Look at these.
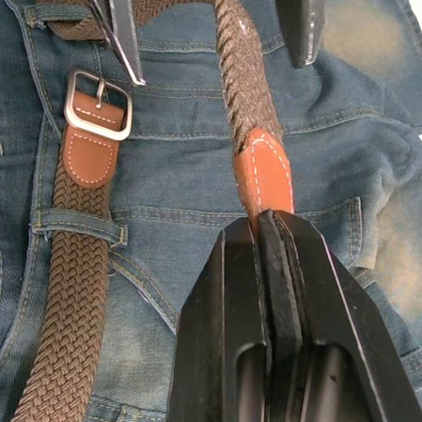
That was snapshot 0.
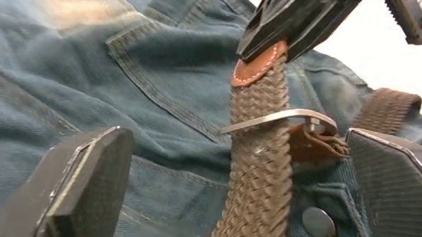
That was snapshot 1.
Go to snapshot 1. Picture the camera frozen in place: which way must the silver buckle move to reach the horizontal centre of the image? left
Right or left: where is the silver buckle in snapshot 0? left
